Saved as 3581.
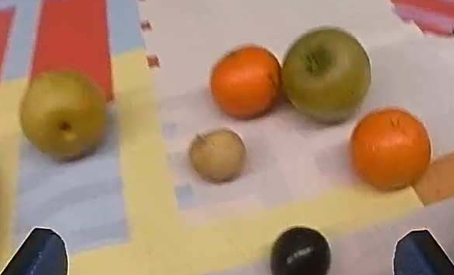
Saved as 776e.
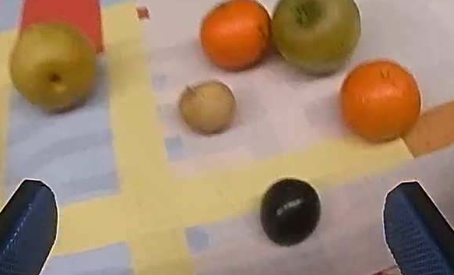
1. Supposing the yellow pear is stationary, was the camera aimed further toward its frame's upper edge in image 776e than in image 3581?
no
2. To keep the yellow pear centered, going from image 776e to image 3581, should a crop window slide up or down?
down
